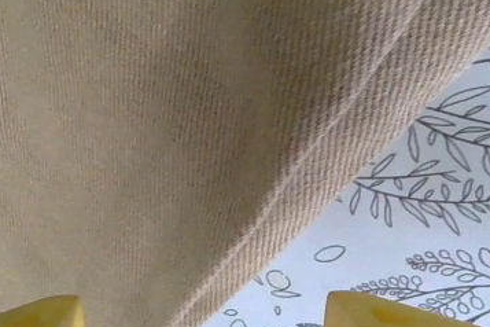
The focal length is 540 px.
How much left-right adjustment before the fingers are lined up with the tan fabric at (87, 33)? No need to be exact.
Approximately 3 cm to the left.
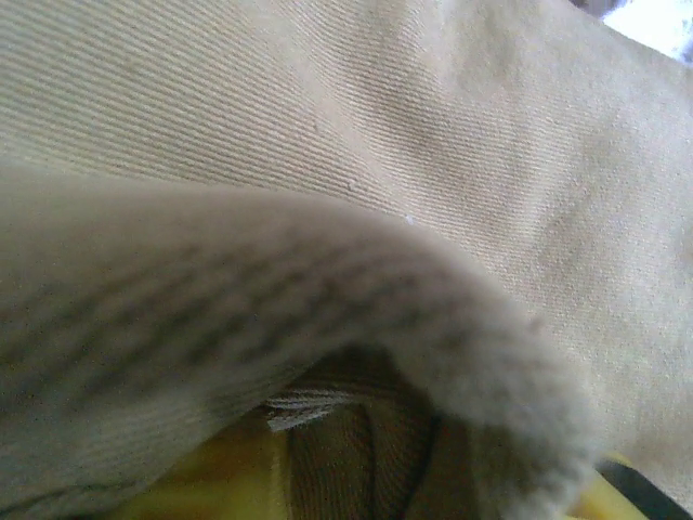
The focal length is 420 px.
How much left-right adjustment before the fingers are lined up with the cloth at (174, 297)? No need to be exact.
Approximately 3 cm to the left.
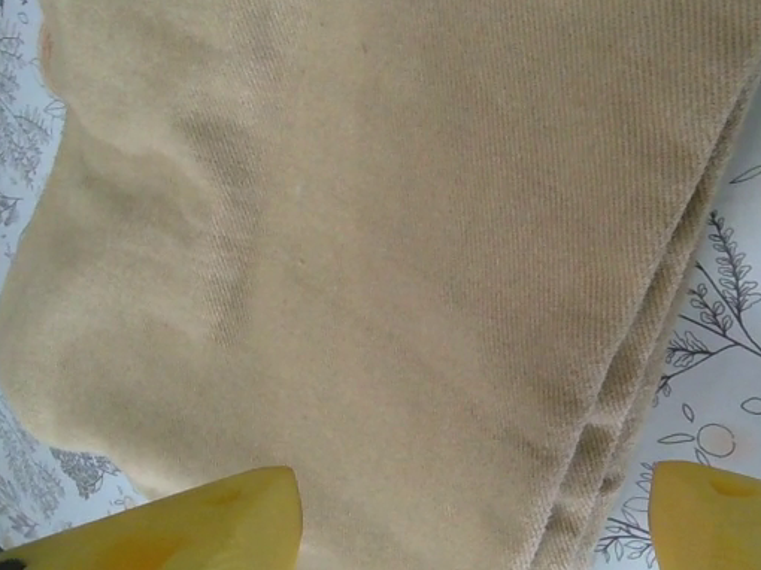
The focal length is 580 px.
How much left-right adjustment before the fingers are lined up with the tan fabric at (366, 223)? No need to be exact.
Approximately 3 cm to the left.
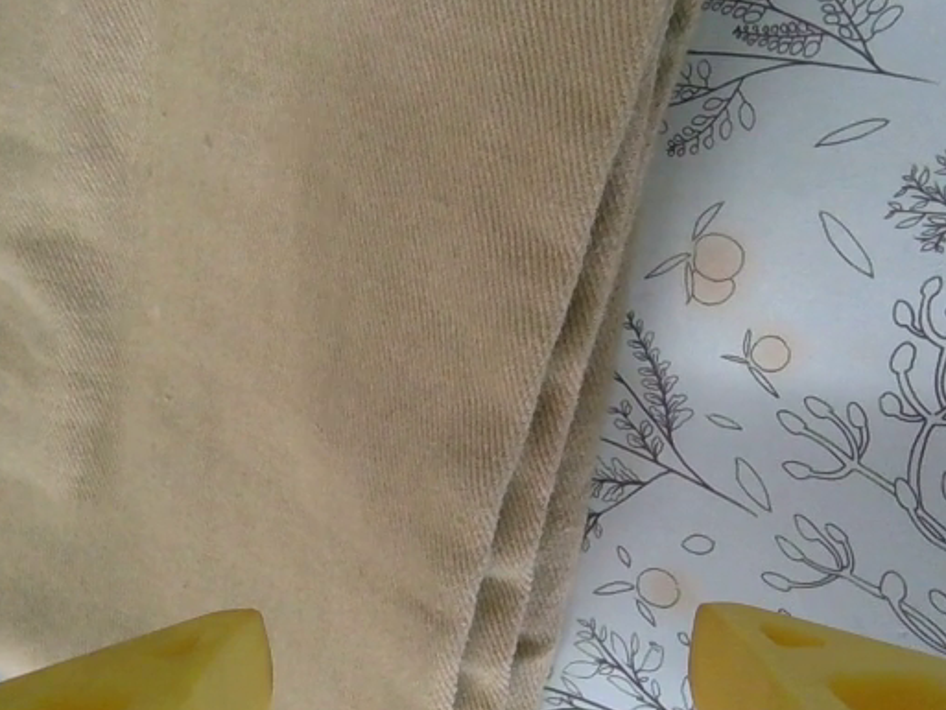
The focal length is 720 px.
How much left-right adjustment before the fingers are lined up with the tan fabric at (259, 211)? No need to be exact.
Approximately 5 cm to the left.
